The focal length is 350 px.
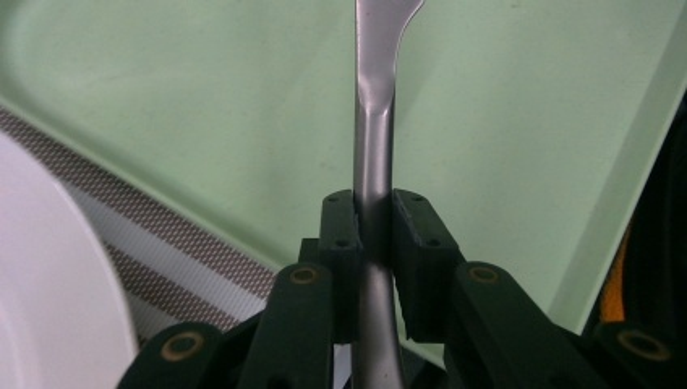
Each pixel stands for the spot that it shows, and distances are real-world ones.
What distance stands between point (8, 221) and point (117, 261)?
3.7 cm

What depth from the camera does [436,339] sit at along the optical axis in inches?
2.94

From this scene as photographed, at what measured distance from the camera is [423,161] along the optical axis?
0.160 metres

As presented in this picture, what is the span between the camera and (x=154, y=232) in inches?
5.49

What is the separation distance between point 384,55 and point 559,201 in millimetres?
127

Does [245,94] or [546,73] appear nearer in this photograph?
[245,94]

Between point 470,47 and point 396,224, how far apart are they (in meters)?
0.124

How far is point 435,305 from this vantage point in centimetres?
7.3

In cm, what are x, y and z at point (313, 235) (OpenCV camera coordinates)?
(-1.3, 1.7, 14.7)

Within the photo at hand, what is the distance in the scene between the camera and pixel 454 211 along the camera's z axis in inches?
6.28

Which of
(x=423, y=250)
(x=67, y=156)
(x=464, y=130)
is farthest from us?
(x=464, y=130)

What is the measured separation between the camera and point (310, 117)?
0.505ft

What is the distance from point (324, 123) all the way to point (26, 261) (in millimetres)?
115

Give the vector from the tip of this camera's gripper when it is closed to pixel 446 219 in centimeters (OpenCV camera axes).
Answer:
(3.7, 0.4, 4.5)

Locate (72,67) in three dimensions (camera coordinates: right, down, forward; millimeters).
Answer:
(-110, -52, 141)

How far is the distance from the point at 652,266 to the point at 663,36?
12.5cm

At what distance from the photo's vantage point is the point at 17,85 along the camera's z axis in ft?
0.432

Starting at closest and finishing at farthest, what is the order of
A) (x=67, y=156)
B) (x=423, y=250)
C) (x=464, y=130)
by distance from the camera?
1. (x=423, y=250)
2. (x=67, y=156)
3. (x=464, y=130)

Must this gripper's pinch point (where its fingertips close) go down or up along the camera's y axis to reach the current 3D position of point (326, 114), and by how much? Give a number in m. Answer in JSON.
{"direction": "up", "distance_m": 0.043}

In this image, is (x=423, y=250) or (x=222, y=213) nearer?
(x=423, y=250)

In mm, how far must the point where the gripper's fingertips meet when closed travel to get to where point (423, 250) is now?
44

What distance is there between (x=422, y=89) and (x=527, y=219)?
0.079 metres

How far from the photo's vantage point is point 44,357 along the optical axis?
11.6 centimetres

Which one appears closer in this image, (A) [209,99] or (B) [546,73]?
(A) [209,99]

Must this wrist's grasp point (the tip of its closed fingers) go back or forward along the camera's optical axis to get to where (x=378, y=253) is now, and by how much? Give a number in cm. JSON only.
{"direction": "back", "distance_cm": 2.2}

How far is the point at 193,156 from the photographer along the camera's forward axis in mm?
143

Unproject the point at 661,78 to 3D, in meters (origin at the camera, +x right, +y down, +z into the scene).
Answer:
(0.165, -0.060, 0.181)
